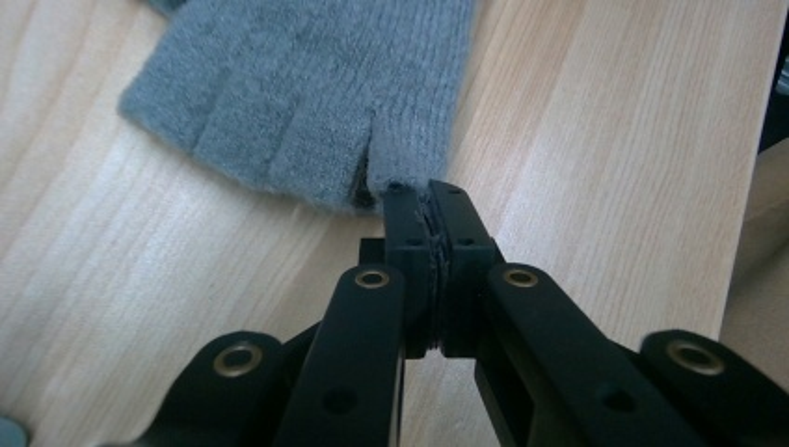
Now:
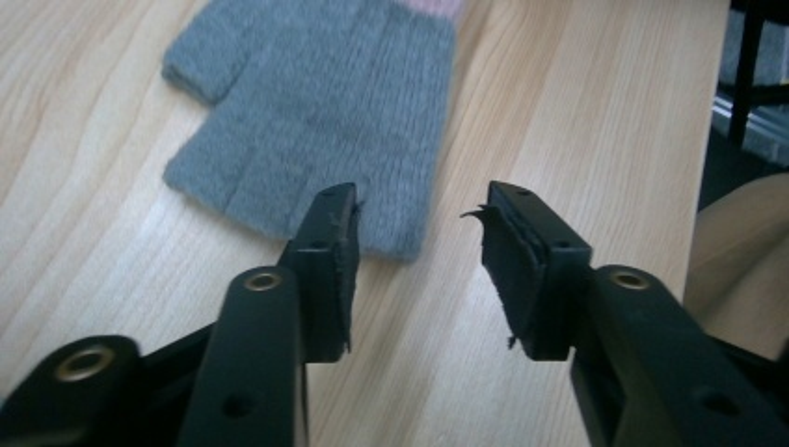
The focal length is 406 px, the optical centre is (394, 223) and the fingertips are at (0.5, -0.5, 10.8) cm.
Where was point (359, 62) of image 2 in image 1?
out of view
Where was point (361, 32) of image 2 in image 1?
out of view
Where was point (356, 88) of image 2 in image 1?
[362, 0]
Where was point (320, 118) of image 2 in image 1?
[314, 32]
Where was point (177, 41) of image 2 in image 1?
out of view
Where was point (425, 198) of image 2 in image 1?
[443, 146]
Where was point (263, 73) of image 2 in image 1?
out of view
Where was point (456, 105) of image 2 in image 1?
[480, 33]
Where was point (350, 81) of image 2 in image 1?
out of view
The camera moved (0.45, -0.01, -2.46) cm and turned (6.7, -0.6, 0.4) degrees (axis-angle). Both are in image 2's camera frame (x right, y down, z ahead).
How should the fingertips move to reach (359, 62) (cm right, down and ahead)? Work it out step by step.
Match in image 1: out of view, so can't triangulate
Depth ≈ 15.1 cm
Right of the camera = (x - centre x) · depth / focal length = (359 - 394) · 15.1 / 406 = -1.3 cm
Down from the camera = (y - centre y) · depth / focal length = (62 - 223) · 15.1 / 406 = -6.0 cm
Offset = (right, down, depth) - fingertips = (-1.3, -6.0, 15.1) - (0.5, -0.5, 10.8) = (-1.8, -5.5, 4.3) cm
Between the fingers? no
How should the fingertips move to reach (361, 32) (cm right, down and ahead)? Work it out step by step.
Match in image 1: out of view, so can't triangulate
Depth ≈ 15.2 cm
Right of the camera = (x - centre x) · depth / focal length = (361 - 394) · 15.2 / 406 = -1.2 cm
Down from the camera = (y - centre y) · depth / focal length = (32 - 223) · 15.2 / 406 = -7.2 cm
Offset = (right, down, depth) - fingertips = (-1.2, -7.2, 15.2) - (0.5, -0.5, 10.8) = (-1.7, -6.7, 4.4) cm
Between the fingers? no
